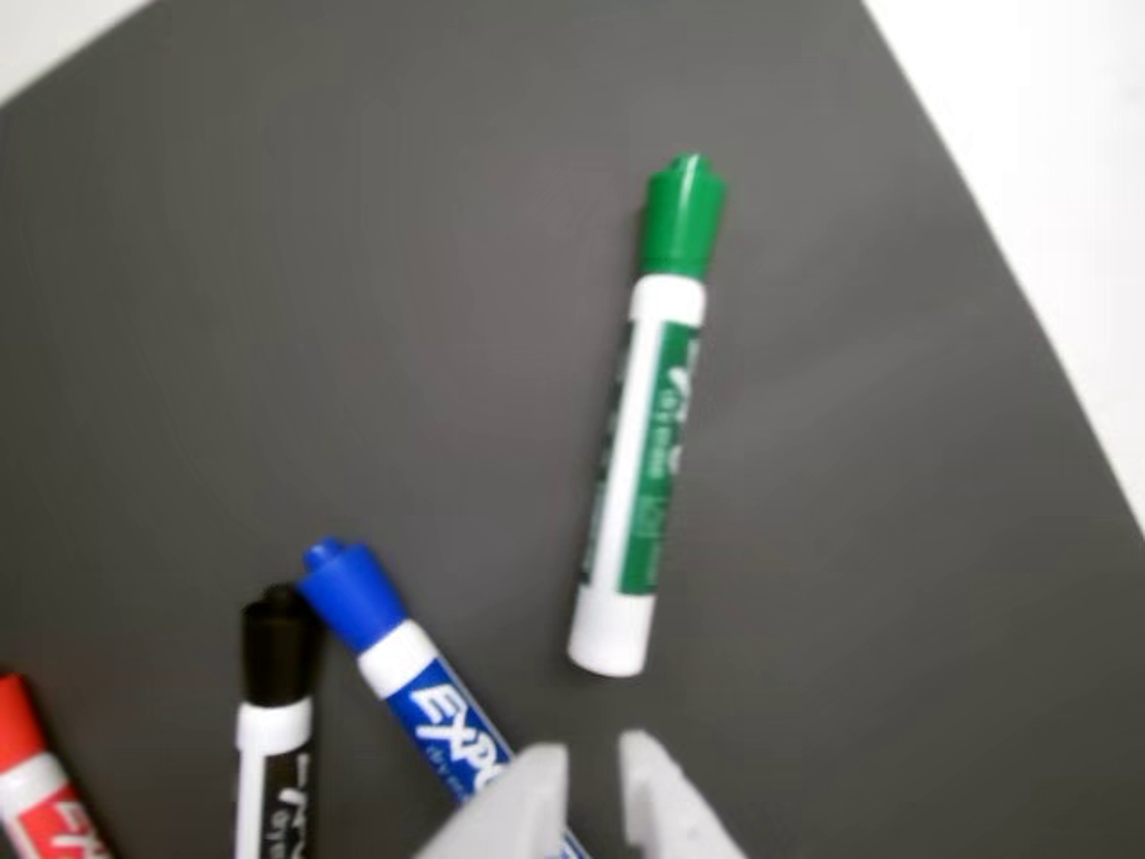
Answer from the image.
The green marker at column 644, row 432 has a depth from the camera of 15cm.
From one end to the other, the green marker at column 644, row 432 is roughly 13cm.
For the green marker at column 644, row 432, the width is 2cm.
